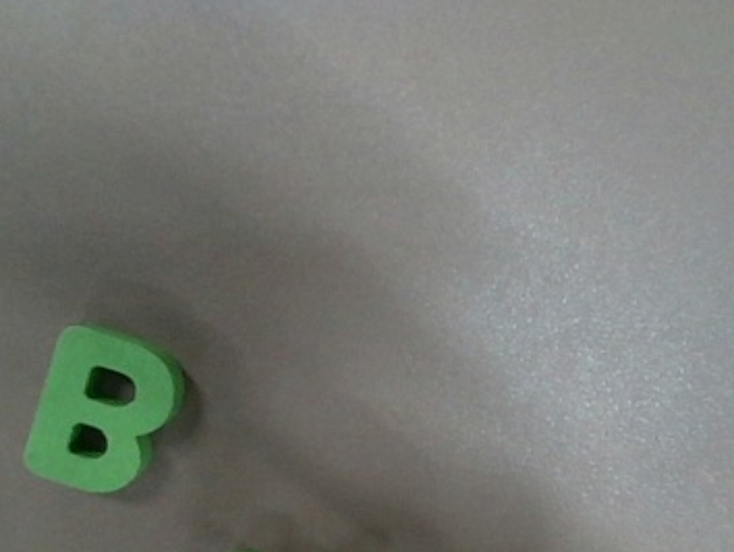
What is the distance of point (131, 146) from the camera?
16.2 centimetres

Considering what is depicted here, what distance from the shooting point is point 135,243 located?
0.16 meters

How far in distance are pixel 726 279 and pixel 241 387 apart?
102mm

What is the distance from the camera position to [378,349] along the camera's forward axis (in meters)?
0.16

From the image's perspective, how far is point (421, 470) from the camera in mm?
163

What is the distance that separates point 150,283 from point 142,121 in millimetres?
32

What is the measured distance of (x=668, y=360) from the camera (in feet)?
0.53

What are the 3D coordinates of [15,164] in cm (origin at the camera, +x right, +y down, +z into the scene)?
(-6.9, -2.1, 16.2)

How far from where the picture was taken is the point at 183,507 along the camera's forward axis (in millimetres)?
164

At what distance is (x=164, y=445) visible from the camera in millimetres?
164

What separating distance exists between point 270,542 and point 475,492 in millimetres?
44

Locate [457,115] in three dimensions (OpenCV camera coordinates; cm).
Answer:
(1.8, -3.2, 16.2)

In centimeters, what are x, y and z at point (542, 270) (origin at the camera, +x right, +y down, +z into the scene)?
(3.6, -0.1, 16.2)

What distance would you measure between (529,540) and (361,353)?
0.174ft

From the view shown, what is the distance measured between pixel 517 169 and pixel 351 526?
0.08m

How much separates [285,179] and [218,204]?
14mm

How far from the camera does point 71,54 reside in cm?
16.2

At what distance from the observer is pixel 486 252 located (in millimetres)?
163
